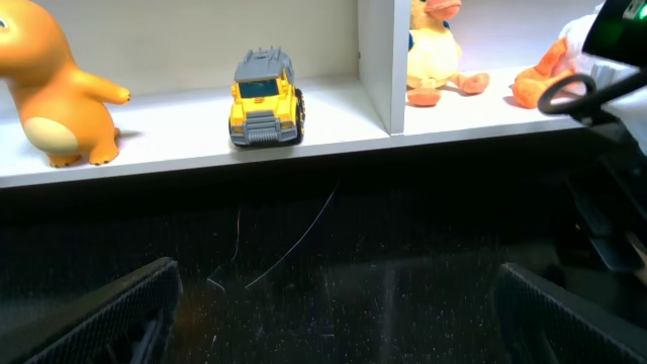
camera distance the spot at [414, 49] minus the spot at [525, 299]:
254 mm
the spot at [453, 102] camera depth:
331 mm
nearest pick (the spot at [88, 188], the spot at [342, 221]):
The spot at [342, 221]
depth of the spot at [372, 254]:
309 mm
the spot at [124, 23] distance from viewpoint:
399 mm
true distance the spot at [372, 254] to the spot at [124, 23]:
400 mm
